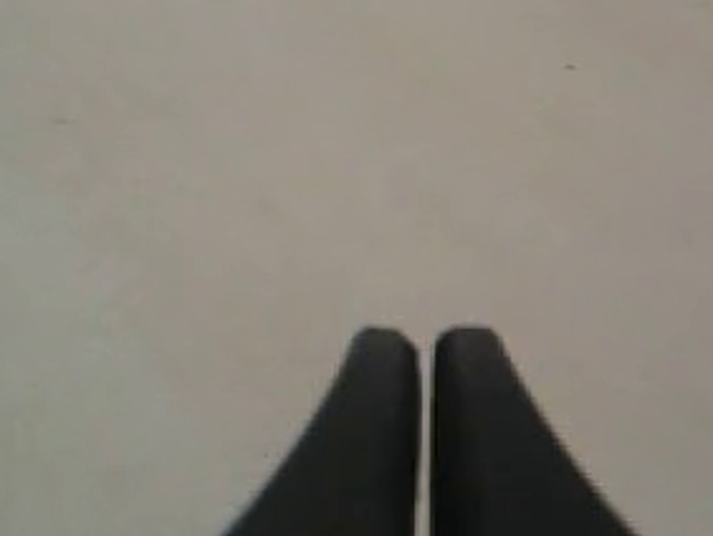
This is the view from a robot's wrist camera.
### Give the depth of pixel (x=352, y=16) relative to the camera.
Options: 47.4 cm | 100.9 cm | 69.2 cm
47.4 cm

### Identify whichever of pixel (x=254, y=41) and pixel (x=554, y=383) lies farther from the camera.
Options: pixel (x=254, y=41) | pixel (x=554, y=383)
pixel (x=254, y=41)

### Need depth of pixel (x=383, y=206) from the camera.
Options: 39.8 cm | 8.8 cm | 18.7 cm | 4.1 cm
39.8 cm

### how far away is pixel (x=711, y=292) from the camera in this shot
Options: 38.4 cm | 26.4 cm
38.4 cm

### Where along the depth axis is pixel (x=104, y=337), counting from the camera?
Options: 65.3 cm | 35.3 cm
35.3 cm

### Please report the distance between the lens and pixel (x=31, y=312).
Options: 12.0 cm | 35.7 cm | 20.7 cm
35.7 cm

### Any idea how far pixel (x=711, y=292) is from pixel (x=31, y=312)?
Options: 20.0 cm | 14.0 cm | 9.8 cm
20.0 cm

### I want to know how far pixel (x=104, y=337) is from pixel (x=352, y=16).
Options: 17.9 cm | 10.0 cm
17.9 cm

